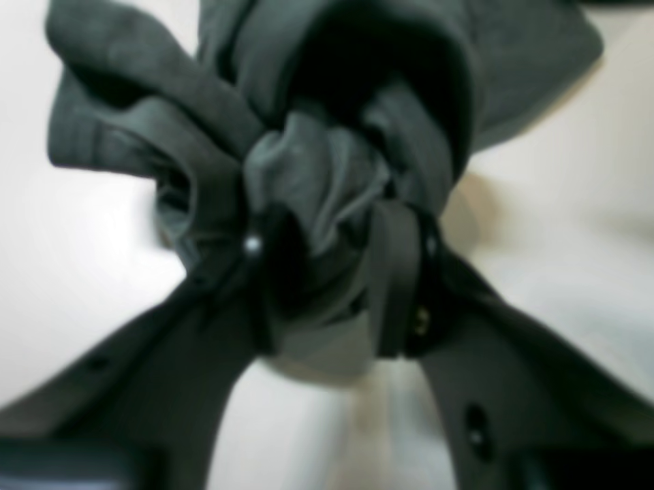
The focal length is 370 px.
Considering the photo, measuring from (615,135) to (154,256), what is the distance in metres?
0.25

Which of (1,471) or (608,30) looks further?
(608,30)

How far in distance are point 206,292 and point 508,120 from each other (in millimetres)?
187

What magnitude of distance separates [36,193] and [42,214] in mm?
12

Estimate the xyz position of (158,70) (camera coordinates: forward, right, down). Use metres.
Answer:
(0.101, -0.046, -0.047)

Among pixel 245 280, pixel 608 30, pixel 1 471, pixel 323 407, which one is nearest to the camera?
pixel 1 471

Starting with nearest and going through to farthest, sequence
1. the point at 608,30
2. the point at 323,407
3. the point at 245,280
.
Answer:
the point at 245,280 < the point at 323,407 < the point at 608,30

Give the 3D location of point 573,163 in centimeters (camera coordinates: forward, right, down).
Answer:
(19.5, 13.2, -4.4)

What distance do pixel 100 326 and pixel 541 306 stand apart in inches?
7.61

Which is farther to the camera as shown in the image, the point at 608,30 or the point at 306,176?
the point at 608,30

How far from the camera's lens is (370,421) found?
0.14m

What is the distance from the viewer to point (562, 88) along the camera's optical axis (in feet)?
0.67

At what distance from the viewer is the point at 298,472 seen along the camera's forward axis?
138mm

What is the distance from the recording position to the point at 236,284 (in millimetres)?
85

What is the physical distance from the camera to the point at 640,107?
21.0 centimetres

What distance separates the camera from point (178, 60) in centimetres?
10.3

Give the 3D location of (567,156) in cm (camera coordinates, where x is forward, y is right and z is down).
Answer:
(19.6, 12.9, -4.7)

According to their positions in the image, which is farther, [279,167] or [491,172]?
[491,172]

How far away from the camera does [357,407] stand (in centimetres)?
14.6

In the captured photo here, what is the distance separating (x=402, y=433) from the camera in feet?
0.47

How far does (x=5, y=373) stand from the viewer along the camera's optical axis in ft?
0.49

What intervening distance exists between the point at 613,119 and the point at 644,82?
1.60 inches

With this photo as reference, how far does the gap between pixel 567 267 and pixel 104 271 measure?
0.700ft
